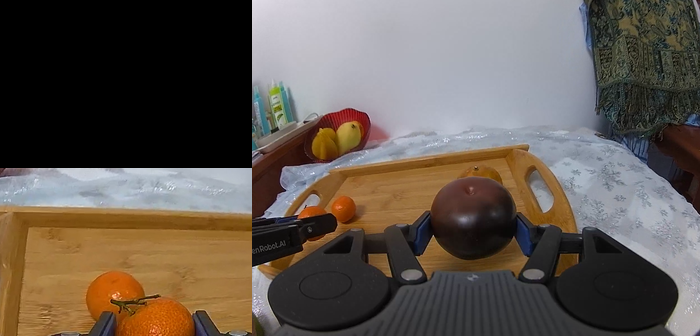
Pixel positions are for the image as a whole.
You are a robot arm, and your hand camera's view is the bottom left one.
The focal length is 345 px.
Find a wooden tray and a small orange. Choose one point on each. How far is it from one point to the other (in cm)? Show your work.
Wooden tray: at (204, 222), depth ≈ 35.6 cm
Small orange: at (112, 293), depth ≈ 20.8 cm
Offset across the image ≈ 9.2 cm
Depth offset = 35.6 - 20.8 = 14.8 cm
Total distance = √(offset across the image² + depth offset²) = √(9.2² + 14.8²) = 17.4 cm
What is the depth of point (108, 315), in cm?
13.5
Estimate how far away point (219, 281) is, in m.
0.28
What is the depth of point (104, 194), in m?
0.43
